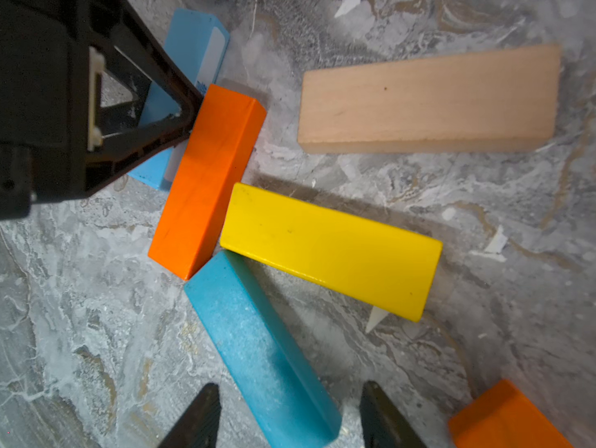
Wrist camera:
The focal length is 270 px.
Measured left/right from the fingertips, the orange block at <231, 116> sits 3.1 centimetres to the left.
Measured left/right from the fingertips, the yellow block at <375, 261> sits 3.1 centimetres to the right.
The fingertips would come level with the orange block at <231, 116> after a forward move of 8.0 centimetres.
